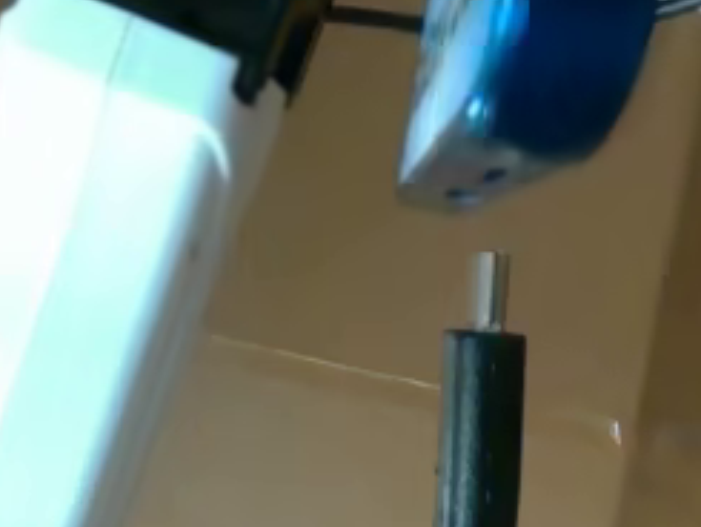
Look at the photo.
Q: How much farther from the viewer is the surface at (256, 459) than the surface at (307, 32), in millimeters?
A: Roughly 606 mm farther from the camera.
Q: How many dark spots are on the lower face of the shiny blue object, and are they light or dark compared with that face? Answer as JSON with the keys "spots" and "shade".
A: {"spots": 2, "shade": "dark"}
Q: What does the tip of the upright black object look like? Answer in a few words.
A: A thin, silvery metal cylinder
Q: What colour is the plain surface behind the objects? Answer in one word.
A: Brown
Q: Where along the depth axis is the charger plug seen at (482, 445), counting from the camera, in millimeters?
A: 92 mm.
